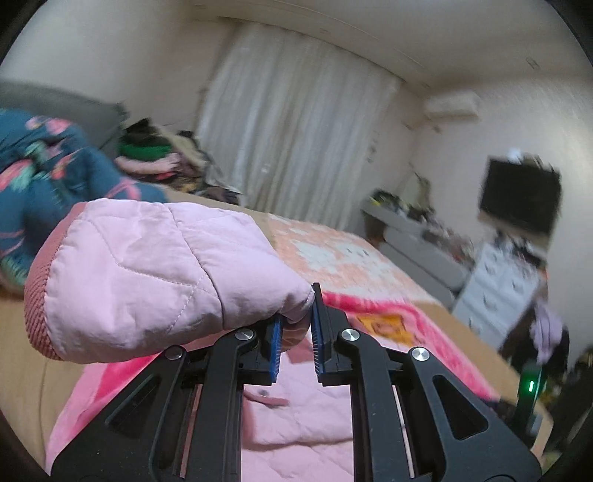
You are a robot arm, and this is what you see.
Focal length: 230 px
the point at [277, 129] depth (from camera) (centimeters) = 238
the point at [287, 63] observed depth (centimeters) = 213
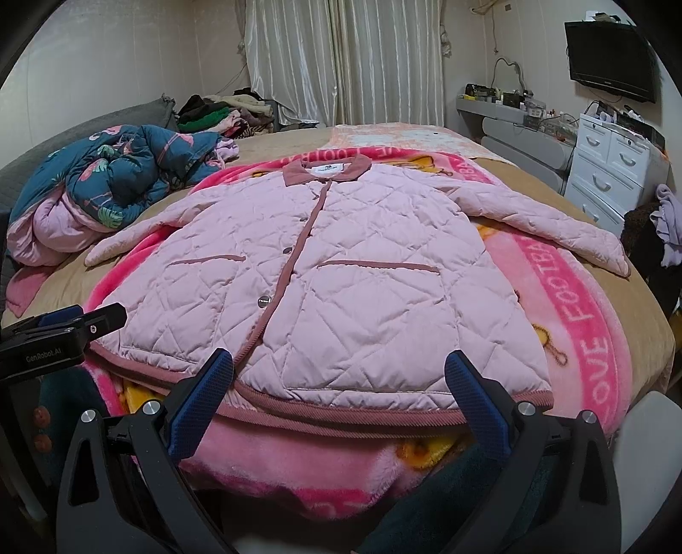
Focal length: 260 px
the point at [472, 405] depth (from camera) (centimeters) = 8
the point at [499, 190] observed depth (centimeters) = 45
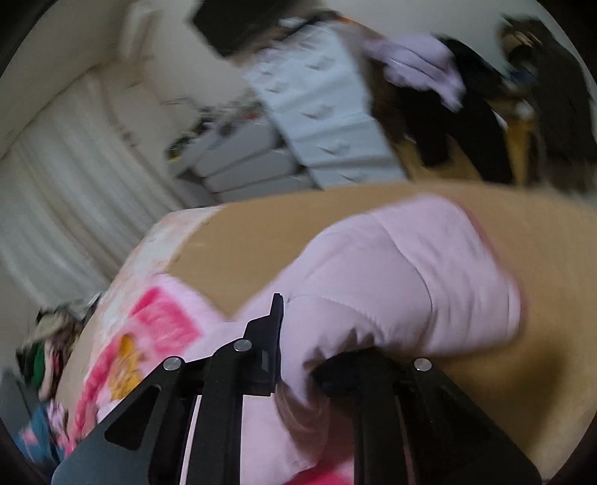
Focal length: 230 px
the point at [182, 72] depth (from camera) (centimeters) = 142
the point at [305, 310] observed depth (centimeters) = 9
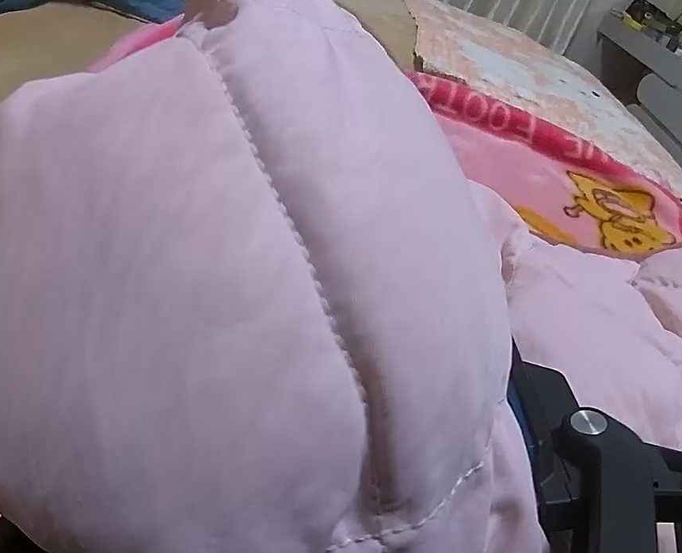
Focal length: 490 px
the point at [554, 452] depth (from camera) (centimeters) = 7
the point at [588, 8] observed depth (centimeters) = 231
